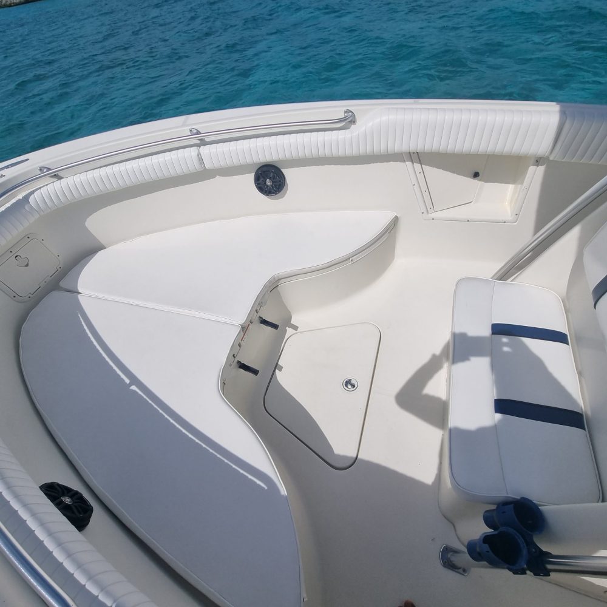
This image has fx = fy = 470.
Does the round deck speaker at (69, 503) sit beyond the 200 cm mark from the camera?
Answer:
no
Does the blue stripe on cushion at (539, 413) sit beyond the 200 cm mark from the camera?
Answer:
no
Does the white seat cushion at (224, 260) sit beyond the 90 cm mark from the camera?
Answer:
yes
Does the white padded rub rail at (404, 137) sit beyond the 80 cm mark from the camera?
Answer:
yes
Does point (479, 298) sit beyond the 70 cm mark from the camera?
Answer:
yes
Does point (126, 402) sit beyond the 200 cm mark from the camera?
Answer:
no
